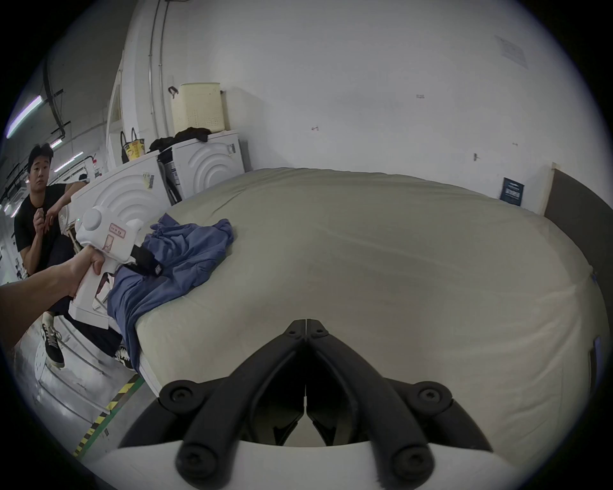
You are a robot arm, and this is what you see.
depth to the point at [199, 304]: 26.6 centimeters
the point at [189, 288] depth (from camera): 29.4 centimeters
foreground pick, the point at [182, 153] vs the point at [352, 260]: The point at [352, 260]
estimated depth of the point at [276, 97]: 98.3 centimeters
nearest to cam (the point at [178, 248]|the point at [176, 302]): The point at [176, 302]
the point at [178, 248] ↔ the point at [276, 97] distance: 120.4 centimeters
